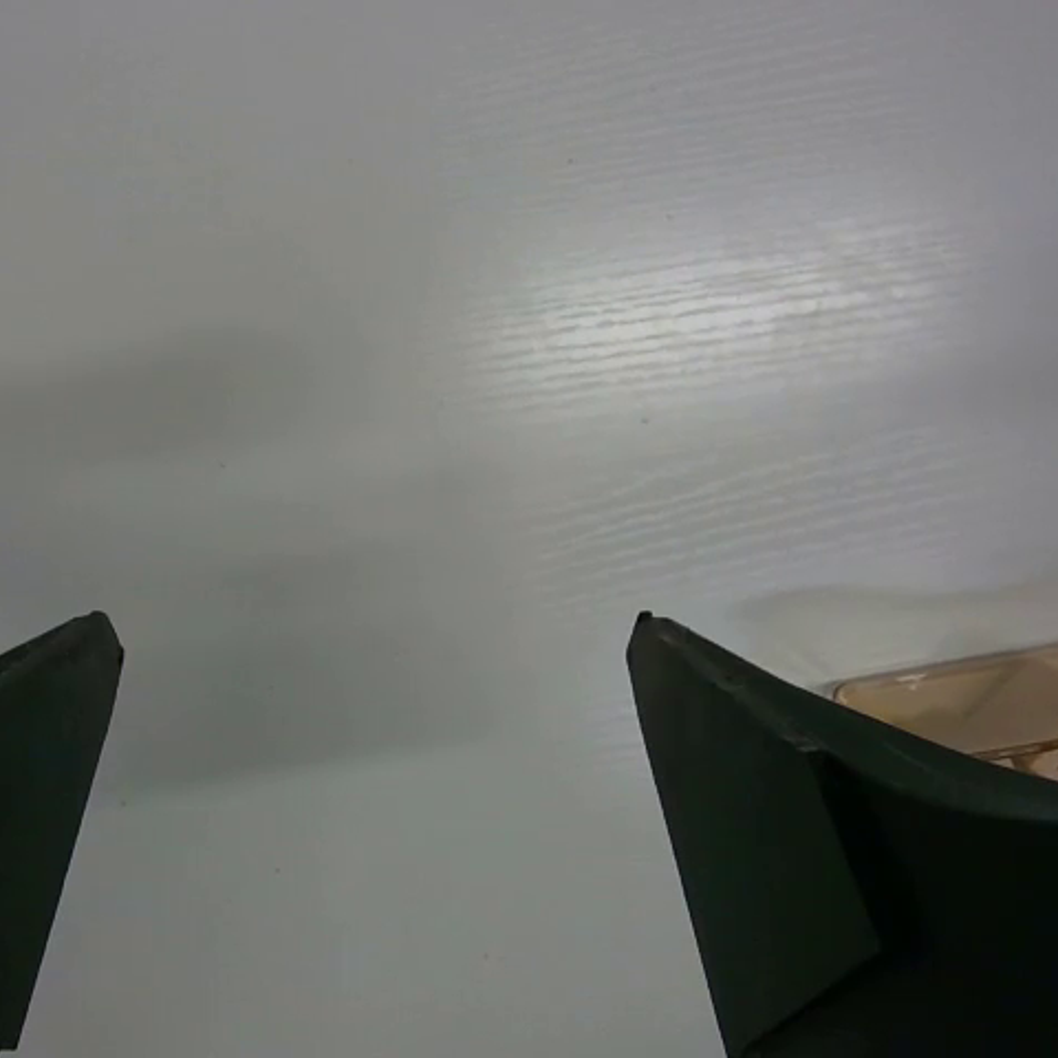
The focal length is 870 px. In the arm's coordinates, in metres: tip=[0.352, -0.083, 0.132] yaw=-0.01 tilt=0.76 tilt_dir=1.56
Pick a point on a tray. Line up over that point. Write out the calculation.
Tray: at (984, 684)
Where the gripper would land: (383, 546)
Offset right in the picture ≈ 0.196 m
Offset up in the picture ≈ -0.049 m
Picture right, in the arm's axes = (cos(yaw), sin(yaw)) = (cos(-0.01), sin(-0.01)) = (1.000, -0.010)
Picture up, in the arm's axes = (-sin(yaw), cos(yaw)) = (0.010, 1.000)
Move = offset right × picture right + offset up × picture up = 0.196 × (1.000, -0.010) + (-0.049) × (0.010, 1.000) = (0.196, -0.051) m
Goal = tip + move = (0.352, -0.083) + (0.196, -0.051) = (0.548, -0.134) m
Distance to move = √(0.196² + (-0.051)²) = 0.203 m
Already lined up (within 0.02 m)? 0.203 ≥ 0.02, so no
